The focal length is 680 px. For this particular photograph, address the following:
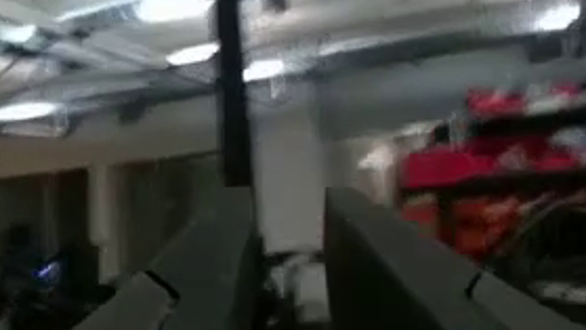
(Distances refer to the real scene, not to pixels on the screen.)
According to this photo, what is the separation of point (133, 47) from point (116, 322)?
517.0 cm

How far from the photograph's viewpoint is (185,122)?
5302 millimetres

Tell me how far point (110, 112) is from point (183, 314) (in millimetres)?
5464

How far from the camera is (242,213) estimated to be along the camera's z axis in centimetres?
9.3

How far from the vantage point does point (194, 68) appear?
212.31 inches

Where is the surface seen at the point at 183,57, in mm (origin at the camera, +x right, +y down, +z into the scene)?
(-857, -832, 5175)

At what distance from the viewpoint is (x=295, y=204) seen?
531.3 centimetres

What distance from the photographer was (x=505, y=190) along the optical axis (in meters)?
2.515

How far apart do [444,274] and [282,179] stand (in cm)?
526.7

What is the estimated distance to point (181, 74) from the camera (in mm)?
5379

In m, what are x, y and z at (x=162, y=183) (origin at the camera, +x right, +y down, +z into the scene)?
(-1.017, 0.142, 5.214)

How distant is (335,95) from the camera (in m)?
5.374

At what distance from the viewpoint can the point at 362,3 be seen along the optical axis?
4892 mm

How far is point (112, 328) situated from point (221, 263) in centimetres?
1.8

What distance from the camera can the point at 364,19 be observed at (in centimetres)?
511.2

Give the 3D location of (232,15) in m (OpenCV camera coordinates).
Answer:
(-0.081, -0.194, 0.867)

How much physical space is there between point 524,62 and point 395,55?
0.925 m

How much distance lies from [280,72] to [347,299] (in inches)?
209.77
